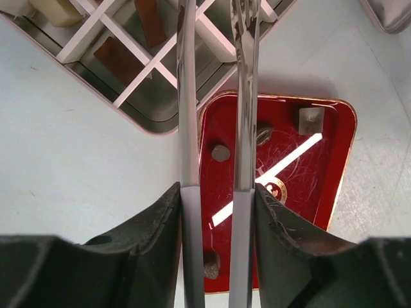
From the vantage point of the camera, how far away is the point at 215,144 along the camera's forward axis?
28.2 cm

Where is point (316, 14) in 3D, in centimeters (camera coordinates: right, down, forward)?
(10.6, -13.3, 25.6)

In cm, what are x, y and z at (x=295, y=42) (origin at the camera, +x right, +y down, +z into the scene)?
(8.8, -10.9, 26.2)

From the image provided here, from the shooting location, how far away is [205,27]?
202 mm

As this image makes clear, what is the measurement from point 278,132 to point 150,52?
0.150m

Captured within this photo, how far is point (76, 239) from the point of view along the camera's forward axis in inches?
11.75

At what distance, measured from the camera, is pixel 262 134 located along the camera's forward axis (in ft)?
0.907

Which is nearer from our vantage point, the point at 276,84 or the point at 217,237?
the point at 276,84

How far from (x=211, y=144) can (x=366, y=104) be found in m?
0.180

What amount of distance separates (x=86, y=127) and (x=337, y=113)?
25.6cm

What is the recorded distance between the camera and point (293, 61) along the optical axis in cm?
26.9

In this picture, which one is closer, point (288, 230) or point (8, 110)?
point (288, 230)

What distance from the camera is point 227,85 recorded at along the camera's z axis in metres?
0.265

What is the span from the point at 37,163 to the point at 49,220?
0.204ft

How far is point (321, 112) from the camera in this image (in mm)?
269

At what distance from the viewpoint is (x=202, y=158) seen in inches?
11.25

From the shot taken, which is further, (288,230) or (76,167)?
(76,167)
